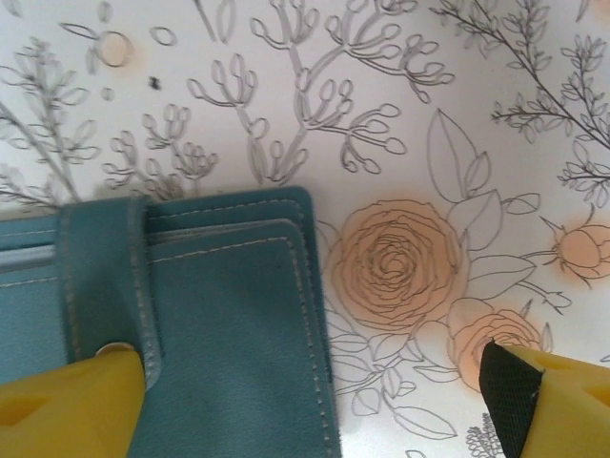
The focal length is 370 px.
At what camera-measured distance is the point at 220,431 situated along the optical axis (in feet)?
0.313

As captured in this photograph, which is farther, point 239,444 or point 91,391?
point 239,444

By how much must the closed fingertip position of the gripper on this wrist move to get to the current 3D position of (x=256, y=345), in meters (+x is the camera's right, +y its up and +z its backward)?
(-0.015, 0.005, -0.002)

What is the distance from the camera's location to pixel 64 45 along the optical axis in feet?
0.324

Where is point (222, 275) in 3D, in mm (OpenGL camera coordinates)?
(-22, -12, -94)

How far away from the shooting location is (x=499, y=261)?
4.19 inches

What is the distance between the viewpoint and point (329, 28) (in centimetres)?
9.9

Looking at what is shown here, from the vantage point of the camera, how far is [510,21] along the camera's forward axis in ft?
0.324

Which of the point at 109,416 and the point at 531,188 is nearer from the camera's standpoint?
the point at 109,416

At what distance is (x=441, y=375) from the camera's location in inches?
4.33

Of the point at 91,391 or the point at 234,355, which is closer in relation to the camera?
the point at 91,391

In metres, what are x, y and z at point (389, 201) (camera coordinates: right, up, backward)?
(0.023, 0.008, -0.104)

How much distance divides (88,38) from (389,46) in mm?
81

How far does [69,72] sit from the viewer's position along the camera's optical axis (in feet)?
0.326

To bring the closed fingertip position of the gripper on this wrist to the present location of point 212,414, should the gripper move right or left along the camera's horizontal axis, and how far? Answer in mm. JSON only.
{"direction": "left", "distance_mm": 27}

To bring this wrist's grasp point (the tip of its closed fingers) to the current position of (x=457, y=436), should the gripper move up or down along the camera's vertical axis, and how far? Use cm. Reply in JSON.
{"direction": "down", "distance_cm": 2.9}

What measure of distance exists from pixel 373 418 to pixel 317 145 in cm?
8.2

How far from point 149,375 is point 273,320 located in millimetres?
34

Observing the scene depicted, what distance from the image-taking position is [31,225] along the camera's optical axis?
0.326 feet

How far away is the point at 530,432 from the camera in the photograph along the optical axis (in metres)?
0.075

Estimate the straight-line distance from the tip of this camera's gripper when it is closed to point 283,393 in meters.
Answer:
0.012

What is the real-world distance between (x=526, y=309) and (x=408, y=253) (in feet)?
0.129

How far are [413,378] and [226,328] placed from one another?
5.8 centimetres

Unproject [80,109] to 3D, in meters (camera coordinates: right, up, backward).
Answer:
(-0.062, 0.033, -0.100)

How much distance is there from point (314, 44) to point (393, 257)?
0.062 m
